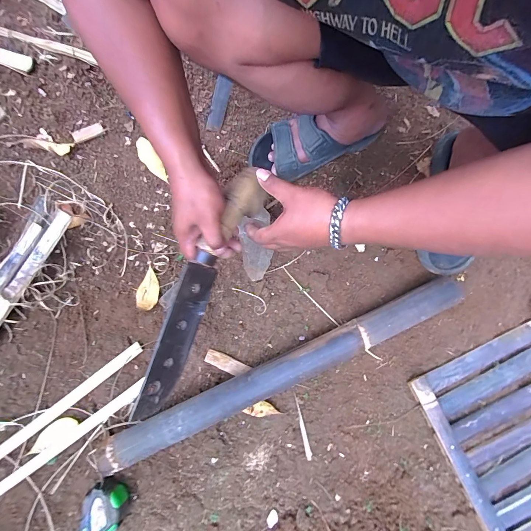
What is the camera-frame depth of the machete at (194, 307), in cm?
40.9
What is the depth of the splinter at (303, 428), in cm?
51.9
